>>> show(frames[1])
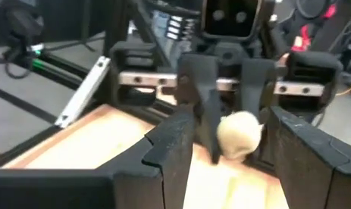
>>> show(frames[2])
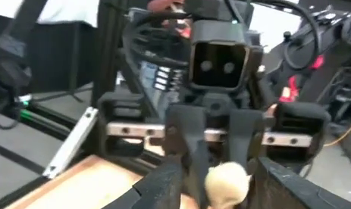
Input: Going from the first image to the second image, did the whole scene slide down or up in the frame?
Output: down
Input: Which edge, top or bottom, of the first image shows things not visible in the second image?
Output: bottom
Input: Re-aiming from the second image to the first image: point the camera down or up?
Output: down
